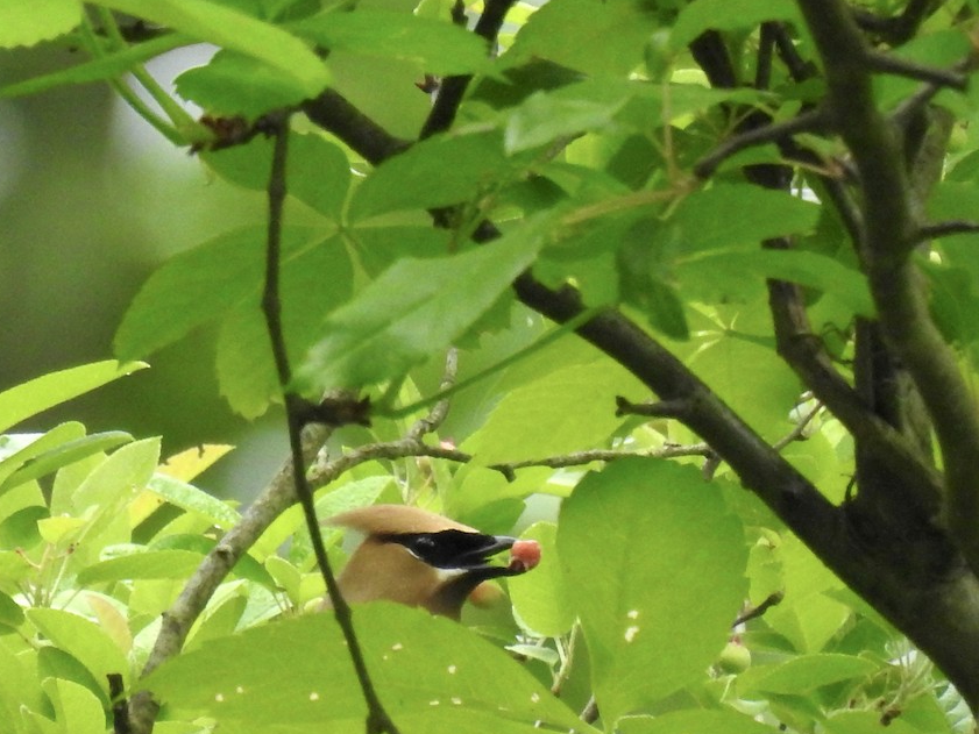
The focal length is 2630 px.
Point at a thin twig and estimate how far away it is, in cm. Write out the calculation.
Position in the image: (601, 458)
Endpoints: (492, 467), (710, 450)
Span in pixels = sqrt((710 - 492)**2 + (467 - 450)**2) = 219 px
Physical span ~ 5.9 cm
Distance from the camera = focal length * physical span / span in pixels = 2630 * 5.9 / 219 = 70.9 cm
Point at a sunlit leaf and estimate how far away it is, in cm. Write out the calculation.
Position in the image: (648, 577)
Endpoints: (648, 460), (651, 703)
Span in pixels = sqrt((651 - 648)**2 + (703 - 460)**2) = 243 px
Physical span ~ 5.2 cm
Distance from the camera = focal length * physical span / span in pixels = 2630 * 5.2 / 243 = 56.3 cm
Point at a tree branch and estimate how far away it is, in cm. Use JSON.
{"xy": [333, 593], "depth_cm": 51.7}
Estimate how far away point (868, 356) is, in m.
0.561
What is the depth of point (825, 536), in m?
0.567
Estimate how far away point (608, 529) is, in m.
0.567
